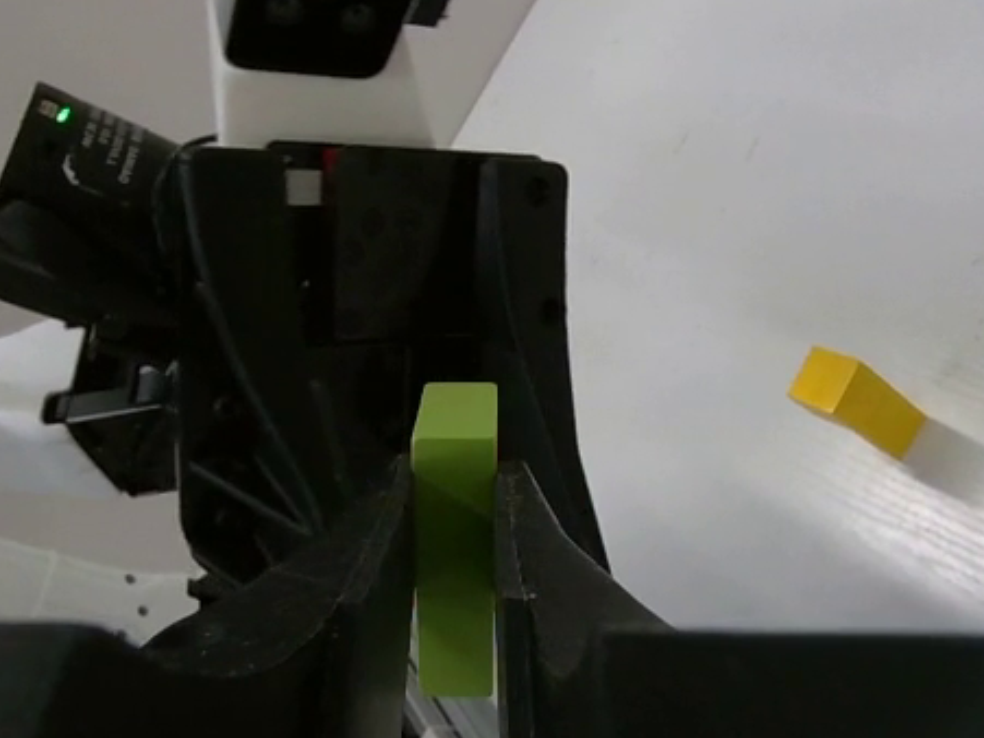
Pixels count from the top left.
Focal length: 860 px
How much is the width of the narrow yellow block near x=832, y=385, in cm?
Approx. 2.5 centimetres
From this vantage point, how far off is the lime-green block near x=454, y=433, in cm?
Approx. 13.6 centimetres
